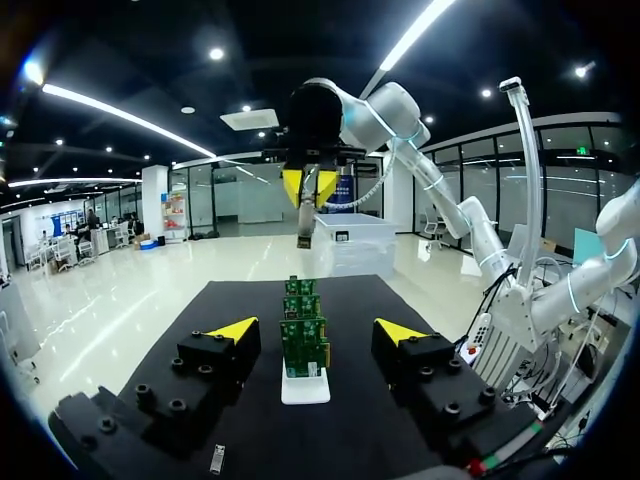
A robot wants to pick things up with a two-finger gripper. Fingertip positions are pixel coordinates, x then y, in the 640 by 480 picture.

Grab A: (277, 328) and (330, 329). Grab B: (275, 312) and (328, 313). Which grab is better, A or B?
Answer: A

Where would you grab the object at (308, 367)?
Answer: [[275, 327], [332, 331]]

